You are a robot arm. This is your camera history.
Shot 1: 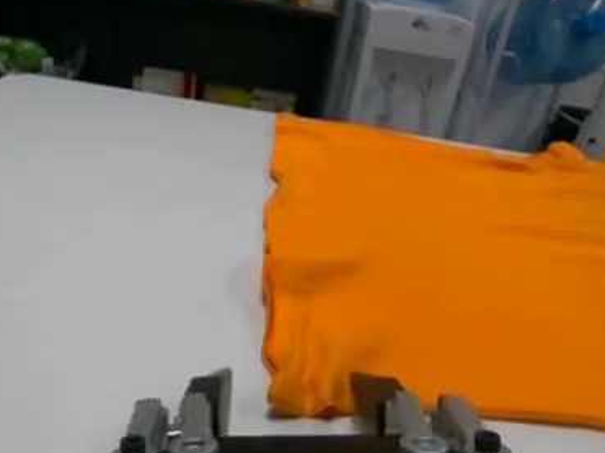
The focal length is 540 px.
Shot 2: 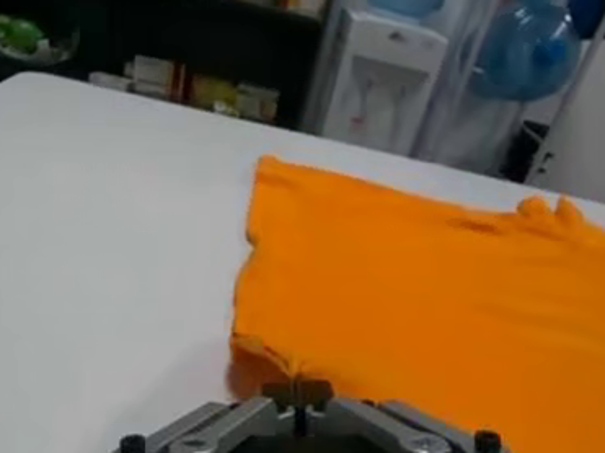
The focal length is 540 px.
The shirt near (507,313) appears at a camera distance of 17.6 inches.
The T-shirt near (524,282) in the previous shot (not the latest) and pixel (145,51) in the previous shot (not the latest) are 70.1 inches apart.
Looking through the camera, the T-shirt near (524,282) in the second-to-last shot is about 14.0 inches away.
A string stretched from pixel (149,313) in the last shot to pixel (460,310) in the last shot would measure 9.6 inches.
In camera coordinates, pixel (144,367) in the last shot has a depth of 11.6 inches.
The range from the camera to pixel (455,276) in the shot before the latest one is 13.7 inches.
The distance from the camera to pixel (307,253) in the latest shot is 17.8 inches.
